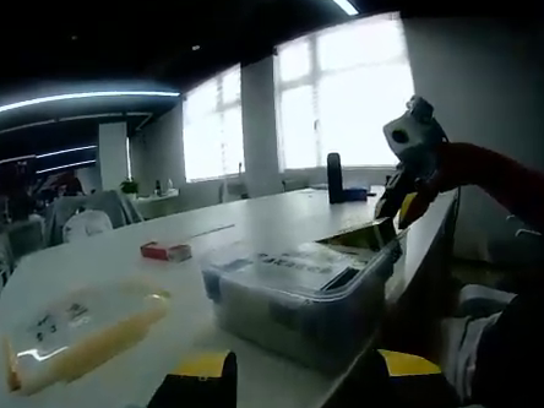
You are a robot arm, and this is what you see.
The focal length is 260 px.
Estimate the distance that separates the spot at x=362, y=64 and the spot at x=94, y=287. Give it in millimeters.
2891

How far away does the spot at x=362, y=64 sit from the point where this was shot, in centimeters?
238.7

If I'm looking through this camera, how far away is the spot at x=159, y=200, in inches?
126.3

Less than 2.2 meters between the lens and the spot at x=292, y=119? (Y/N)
N

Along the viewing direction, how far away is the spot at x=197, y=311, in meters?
0.279

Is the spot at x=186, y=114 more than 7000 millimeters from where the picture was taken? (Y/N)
N

